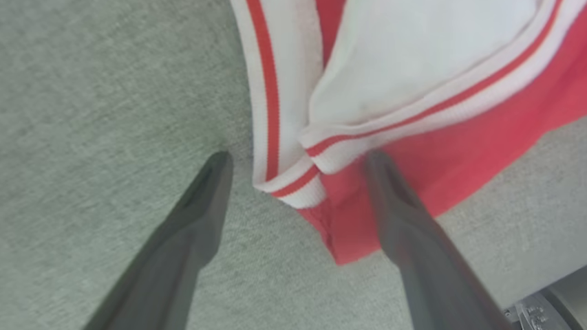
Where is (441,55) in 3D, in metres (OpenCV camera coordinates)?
(0.040, -0.030, 0.088)

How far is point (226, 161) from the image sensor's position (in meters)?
0.099

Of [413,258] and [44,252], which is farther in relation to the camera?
[44,252]

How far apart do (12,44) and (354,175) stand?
0.105 meters

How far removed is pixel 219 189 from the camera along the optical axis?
0.300ft

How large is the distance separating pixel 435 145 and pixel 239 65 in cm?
6.5

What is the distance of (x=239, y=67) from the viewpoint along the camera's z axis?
9.9 centimetres

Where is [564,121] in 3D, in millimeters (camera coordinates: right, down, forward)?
(95, -15, 110)

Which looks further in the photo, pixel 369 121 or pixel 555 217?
pixel 555 217

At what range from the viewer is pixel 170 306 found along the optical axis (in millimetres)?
69

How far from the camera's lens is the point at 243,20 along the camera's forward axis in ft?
0.293

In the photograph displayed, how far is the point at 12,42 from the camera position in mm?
92

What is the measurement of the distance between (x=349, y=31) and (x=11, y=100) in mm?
99

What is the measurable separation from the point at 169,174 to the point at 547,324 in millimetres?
449

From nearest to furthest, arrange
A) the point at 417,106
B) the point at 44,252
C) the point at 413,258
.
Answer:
the point at 413,258
the point at 417,106
the point at 44,252

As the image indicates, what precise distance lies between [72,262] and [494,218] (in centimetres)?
16.2

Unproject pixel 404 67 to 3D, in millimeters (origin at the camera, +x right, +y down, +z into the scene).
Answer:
(30, -27, 88)

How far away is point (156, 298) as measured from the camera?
0.068 m

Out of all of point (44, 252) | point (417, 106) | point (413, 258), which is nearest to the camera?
point (413, 258)

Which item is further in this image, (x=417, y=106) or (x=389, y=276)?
(x=389, y=276)

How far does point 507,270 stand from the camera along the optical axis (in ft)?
0.505

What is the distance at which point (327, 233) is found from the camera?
11.8 centimetres

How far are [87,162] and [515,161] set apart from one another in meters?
0.150
